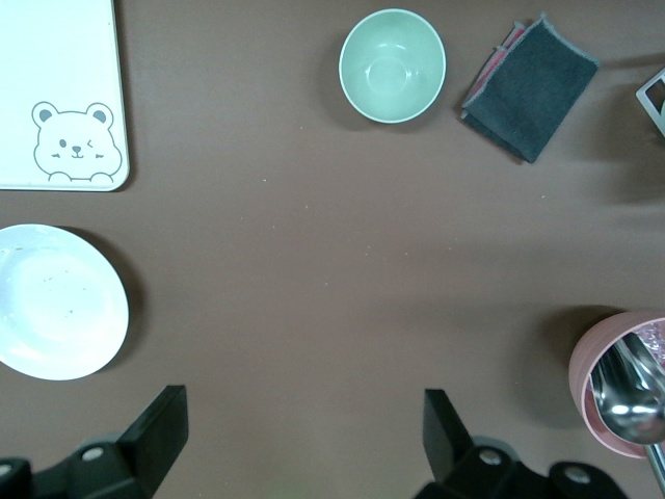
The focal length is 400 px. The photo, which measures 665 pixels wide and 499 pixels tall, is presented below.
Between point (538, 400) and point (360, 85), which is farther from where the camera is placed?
point (538, 400)

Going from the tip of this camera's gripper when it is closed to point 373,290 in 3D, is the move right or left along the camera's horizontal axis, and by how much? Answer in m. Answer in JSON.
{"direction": "right", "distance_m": 0.065}

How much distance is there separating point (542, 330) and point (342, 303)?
0.960ft

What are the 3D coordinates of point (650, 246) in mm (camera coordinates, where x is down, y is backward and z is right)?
(-6, -547, 434)

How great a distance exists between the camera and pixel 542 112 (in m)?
0.498

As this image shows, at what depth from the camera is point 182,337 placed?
586 mm

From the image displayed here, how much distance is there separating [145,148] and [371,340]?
40.5 cm

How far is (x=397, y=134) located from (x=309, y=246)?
0.188 metres

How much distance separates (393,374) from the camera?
0.596m

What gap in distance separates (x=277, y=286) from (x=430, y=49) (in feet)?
1.173

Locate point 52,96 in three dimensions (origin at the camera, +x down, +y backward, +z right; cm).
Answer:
(-19.7, -50.8, -36.0)

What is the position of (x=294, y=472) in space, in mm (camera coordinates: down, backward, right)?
(353, -637, -65)

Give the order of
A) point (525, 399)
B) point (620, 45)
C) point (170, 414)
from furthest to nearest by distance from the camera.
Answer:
point (525, 399), point (620, 45), point (170, 414)

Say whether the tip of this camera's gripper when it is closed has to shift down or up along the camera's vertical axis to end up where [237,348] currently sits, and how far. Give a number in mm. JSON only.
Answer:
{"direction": "down", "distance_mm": 84}

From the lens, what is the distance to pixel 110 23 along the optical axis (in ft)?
1.590

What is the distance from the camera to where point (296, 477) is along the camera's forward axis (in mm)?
640

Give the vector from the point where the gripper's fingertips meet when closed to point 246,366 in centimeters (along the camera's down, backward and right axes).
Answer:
(11.1, -43.2, -12.0)

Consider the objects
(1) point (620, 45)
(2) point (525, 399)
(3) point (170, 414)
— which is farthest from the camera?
(2) point (525, 399)

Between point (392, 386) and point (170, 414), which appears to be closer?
point (170, 414)

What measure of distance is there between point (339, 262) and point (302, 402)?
227mm

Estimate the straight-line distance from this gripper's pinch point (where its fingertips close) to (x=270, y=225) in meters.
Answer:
0.401

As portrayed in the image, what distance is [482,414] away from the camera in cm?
61.0

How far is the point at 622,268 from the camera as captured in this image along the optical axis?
55.4 cm

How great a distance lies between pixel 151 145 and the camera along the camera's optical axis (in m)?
0.523

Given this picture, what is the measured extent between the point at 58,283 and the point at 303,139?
0.402 metres

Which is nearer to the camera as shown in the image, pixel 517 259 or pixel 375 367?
pixel 517 259

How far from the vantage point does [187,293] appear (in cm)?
57.1
